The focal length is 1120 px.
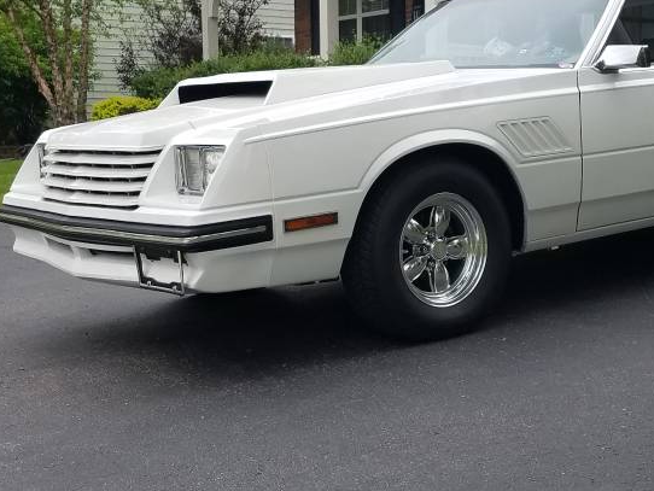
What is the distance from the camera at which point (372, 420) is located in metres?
3.96

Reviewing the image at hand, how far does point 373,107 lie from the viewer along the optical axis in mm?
4666

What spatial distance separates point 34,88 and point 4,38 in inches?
40.9

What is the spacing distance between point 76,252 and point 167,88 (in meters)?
13.2

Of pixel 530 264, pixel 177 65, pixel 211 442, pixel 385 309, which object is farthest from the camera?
pixel 177 65

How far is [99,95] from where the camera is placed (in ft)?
82.1

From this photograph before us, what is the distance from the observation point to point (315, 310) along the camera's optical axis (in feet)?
18.7

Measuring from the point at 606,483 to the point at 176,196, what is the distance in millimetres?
2067

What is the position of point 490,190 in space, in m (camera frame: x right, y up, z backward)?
(0.72, 0.24, -4.89)

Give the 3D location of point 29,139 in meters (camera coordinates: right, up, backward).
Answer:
(-5.60, 2.02, -21.72)

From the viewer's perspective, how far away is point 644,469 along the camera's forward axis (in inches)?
132

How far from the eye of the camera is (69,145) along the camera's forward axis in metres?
5.06

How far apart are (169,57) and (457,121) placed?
19552mm

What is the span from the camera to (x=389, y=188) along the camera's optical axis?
185 inches

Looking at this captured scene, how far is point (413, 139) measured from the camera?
4.68 m

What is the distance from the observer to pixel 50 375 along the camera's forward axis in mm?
4899

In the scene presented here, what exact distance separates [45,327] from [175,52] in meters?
18.3

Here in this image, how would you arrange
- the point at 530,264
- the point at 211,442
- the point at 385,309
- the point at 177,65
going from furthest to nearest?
the point at 177,65
the point at 530,264
the point at 385,309
the point at 211,442

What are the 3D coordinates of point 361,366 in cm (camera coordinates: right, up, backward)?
(14, -49, -463)

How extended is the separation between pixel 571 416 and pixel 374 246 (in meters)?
1.16

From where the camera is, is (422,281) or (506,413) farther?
(422,281)

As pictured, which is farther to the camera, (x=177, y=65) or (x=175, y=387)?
(x=177, y=65)

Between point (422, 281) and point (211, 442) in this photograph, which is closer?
point (211, 442)
